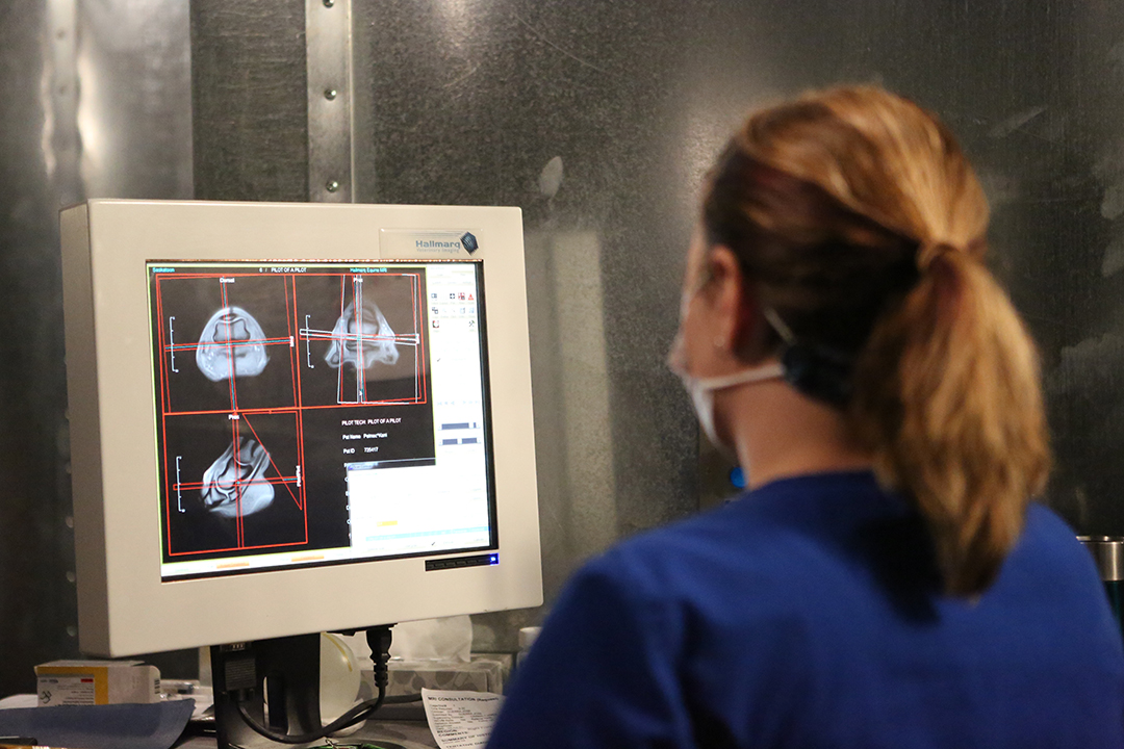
Input: To pick up the computer monitor, how wide is it across? (in centimeters)
Output: 44
Input: depth of the cardboard box seen at <97, 682>
(in centimeters)
Output: 165
Input: Which is closest to the camera between the white face mask and the computer monitor?
Output: white face mask
